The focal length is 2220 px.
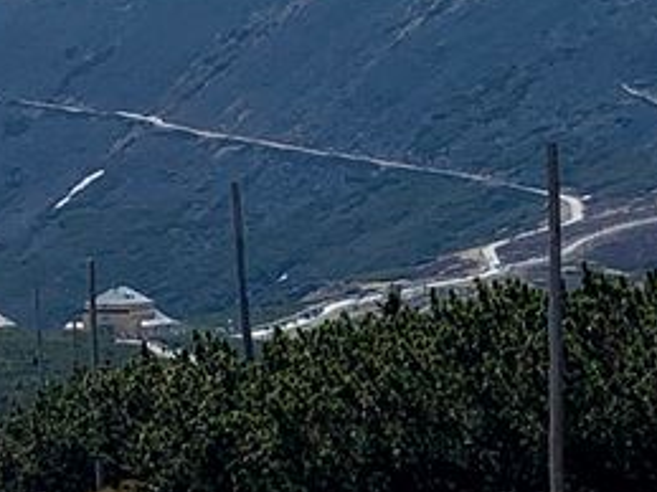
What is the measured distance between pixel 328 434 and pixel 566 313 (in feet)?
19.0

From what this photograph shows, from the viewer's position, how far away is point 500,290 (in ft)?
170

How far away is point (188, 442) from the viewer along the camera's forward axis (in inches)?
1988

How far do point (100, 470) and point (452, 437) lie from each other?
27.2m

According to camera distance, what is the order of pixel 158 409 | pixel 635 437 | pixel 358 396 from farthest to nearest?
pixel 158 409 > pixel 358 396 > pixel 635 437

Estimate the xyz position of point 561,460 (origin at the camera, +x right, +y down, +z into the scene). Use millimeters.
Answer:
(3964, 3643, 37710)

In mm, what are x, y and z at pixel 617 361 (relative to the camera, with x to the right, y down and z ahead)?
(5761, 2301, 44243)

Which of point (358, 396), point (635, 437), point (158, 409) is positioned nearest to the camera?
point (635, 437)

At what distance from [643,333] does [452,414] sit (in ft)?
15.3

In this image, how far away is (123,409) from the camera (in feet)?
225

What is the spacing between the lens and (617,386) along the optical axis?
140 feet

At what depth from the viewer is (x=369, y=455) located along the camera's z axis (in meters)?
47.1

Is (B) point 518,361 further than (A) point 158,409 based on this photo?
No

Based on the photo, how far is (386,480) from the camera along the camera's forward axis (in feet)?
155

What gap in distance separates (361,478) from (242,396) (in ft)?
20.6

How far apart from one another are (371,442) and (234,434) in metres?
3.51

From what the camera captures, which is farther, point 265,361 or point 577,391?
point 265,361

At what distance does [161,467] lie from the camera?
51.6 m

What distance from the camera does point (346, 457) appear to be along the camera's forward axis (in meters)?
47.1

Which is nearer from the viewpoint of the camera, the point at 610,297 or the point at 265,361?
the point at 610,297

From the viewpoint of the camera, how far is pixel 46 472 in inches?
3128

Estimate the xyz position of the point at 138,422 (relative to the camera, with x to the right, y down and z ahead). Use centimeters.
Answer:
(-556, 516, 6472)

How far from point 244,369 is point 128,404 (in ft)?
40.1
